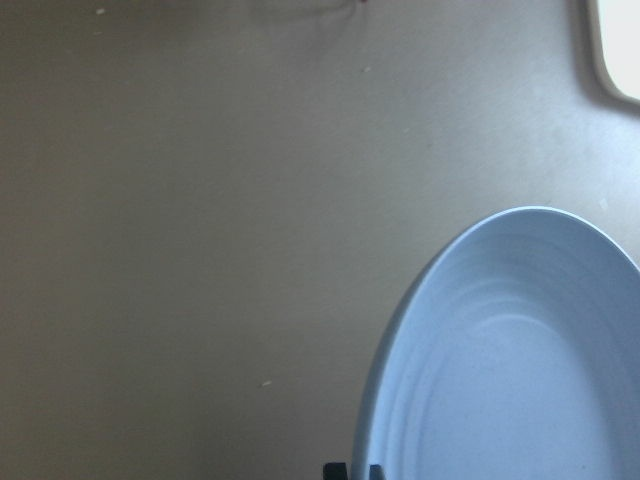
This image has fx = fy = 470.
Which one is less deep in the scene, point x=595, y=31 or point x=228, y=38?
Point x=228, y=38
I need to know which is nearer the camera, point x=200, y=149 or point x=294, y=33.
Point x=200, y=149
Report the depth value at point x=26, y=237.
193 millimeters
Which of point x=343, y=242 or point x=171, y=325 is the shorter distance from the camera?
Point x=171, y=325
